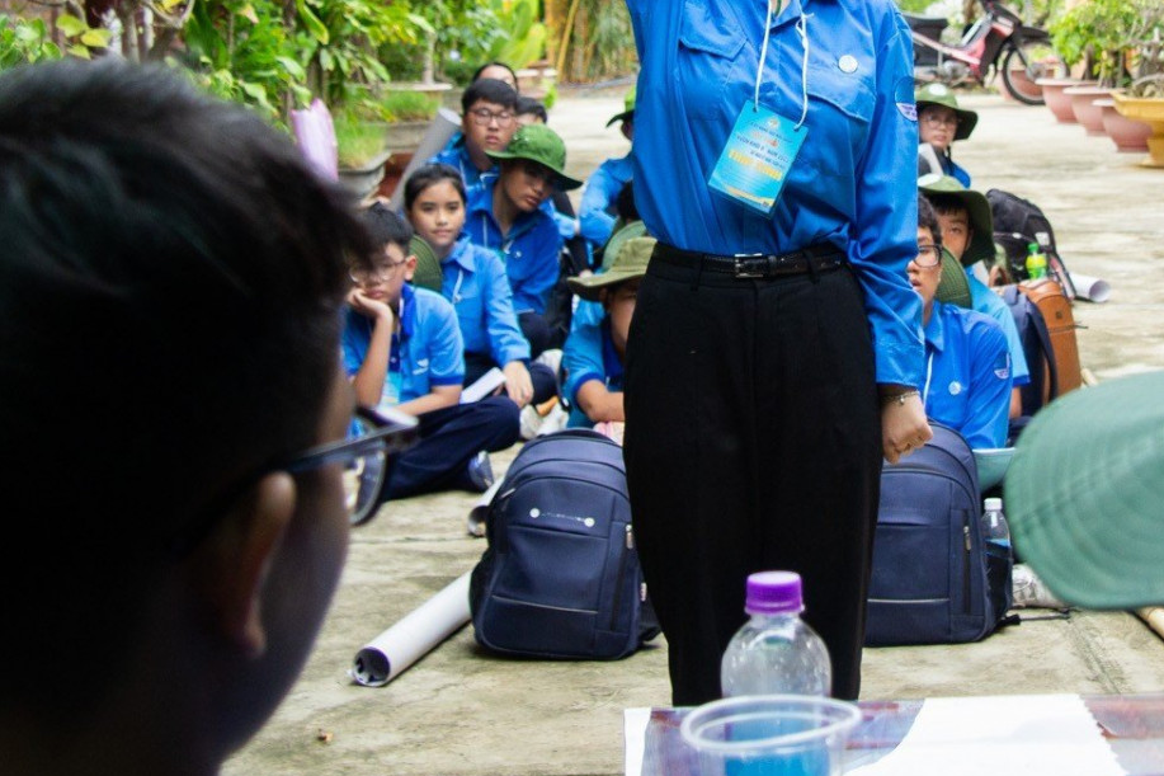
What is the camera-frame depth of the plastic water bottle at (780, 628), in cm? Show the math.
Edges: (776, 571), (776, 693)
Actual size parallel to the image plane ≈ 14.3 cm
Size in pixels = 693 - 571 = 122 px
Focal length ≈ 2260 px
Depth = focal length · actual size / size in pixels = 2260 · 14.3 / 122 = 264.9 cm
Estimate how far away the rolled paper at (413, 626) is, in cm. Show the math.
Edges: (353, 681), (469, 596)
Actual size parallel to the image plane ≈ 28.5 cm
Size in pixels = √((469 - 353)² + (681 - 596)²) = 144 px
Depth = focal length · actual size / size in pixels = 2260 · 28.5 / 144 = 447.3 cm
